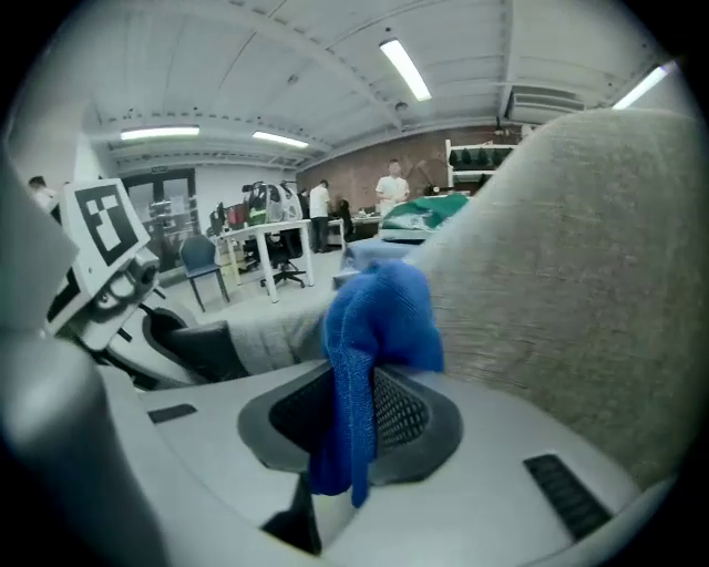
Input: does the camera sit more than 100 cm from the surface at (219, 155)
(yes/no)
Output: Yes.
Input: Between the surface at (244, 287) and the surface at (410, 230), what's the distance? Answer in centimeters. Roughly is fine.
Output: 255 cm.
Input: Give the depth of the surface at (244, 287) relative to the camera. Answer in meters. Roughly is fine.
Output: 2.15 m.
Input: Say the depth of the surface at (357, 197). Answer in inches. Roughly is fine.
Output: 161 in.
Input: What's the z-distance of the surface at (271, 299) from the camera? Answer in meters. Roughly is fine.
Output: 1.64 m.
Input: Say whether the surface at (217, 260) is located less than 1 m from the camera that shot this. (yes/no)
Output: No.
